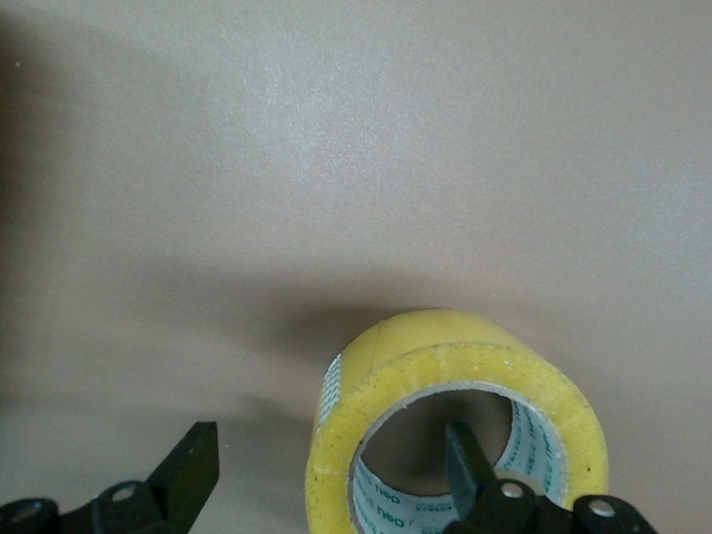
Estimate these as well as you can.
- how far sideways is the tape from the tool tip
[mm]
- Right: 30 millimetres.
